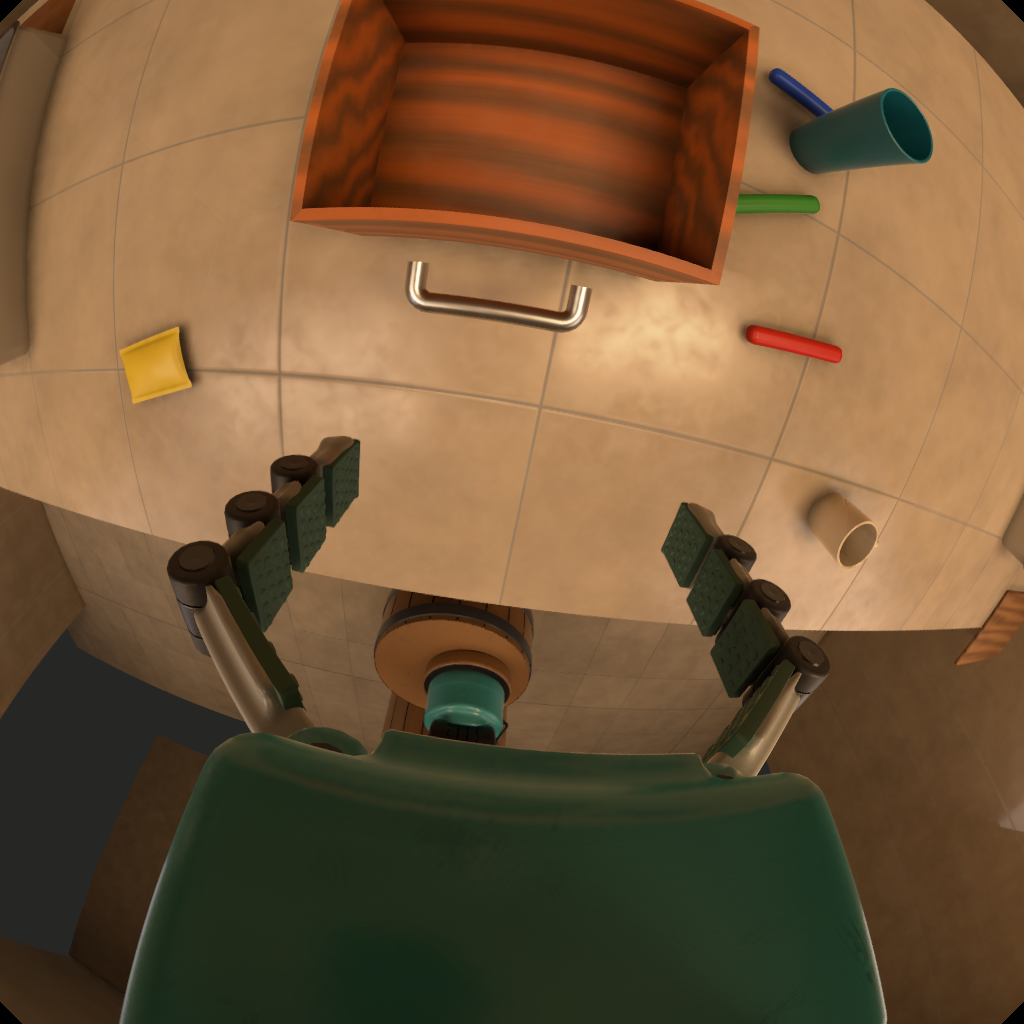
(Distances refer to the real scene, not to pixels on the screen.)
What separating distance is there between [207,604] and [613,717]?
2568mm

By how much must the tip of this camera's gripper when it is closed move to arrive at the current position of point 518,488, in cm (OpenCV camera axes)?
(0.4, -2.2, 34.4)

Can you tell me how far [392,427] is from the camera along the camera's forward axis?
0.457m

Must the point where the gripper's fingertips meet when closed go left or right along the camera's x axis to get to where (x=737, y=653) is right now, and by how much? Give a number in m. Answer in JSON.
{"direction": "right", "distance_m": 0.058}

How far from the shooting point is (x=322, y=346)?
408 mm

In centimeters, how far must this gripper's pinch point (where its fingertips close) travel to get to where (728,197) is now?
23.9

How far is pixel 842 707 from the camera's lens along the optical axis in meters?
1.646

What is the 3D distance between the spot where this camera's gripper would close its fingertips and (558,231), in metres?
0.175

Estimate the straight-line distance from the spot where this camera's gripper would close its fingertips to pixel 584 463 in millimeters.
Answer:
340

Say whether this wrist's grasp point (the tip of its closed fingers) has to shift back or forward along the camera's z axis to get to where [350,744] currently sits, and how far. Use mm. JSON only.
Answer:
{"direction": "back", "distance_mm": 99}

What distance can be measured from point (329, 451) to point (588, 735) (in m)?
2.687

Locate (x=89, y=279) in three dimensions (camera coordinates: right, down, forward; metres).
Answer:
(-0.601, -0.331, 0.325)

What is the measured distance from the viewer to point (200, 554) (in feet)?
0.239

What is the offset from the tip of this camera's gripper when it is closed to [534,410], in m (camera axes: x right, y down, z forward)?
(0.021, -0.103, 0.296)

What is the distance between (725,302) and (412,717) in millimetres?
1149

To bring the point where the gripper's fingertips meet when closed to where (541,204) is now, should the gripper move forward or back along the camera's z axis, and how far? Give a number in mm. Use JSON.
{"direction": "forward", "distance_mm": 157}

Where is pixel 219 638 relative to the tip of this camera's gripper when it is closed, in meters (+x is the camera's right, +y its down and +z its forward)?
(-0.058, 0.029, -0.085)

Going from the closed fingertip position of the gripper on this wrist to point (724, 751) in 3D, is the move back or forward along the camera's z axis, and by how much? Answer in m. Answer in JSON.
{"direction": "back", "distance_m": 0.083}

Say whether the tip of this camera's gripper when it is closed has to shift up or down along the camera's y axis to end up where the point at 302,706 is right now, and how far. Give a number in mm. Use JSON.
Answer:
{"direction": "down", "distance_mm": 38}

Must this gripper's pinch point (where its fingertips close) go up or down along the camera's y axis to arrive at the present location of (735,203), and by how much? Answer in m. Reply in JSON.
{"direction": "up", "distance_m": 0.190}
